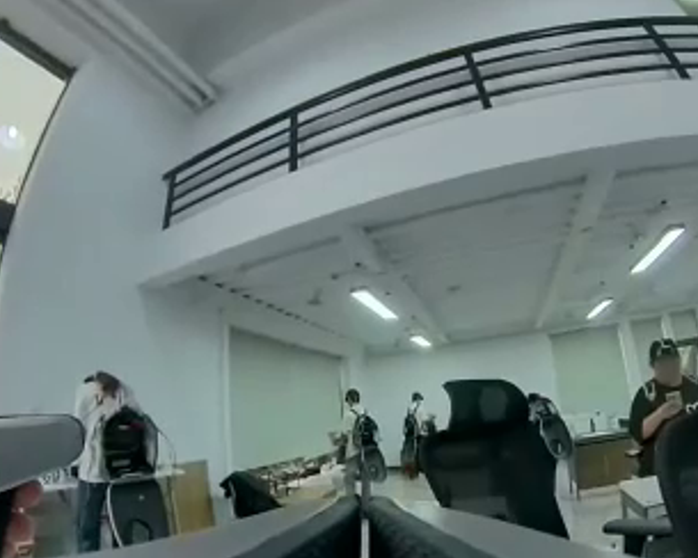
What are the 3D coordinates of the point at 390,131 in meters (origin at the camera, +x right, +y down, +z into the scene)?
(0.295, -1.105, 2.515)

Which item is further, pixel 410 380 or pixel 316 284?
pixel 410 380

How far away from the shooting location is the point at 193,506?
8.248ft

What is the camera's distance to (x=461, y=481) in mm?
760

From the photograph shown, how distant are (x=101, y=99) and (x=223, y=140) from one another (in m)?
1.27

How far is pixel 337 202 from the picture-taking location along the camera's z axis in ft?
7.23

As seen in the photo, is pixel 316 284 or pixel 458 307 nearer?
pixel 316 284

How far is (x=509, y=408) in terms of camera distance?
3.044 ft

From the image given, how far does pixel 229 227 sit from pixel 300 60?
206.3 cm

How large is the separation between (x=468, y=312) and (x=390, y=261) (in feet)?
7.39

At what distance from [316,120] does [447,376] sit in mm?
4662

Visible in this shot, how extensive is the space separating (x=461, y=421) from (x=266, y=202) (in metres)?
2.07

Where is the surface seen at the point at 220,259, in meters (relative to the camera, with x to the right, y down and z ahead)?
(-1.008, -0.167, 2.670)

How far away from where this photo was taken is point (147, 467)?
147.7 centimetres

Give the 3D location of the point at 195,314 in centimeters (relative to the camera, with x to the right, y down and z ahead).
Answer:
(-160.5, 34.1, 345.6)

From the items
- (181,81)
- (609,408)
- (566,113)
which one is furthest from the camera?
(609,408)

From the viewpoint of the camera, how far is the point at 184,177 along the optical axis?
11.153 feet

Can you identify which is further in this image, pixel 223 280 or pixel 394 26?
pixel 223 280

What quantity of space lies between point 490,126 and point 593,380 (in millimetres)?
5074

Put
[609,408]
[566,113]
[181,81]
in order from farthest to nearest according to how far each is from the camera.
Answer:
[609,408]
[181,81]
[566,113]

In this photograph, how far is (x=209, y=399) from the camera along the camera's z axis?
330.6 centimetres

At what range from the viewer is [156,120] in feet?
11.35

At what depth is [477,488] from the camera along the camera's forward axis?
0.76 m
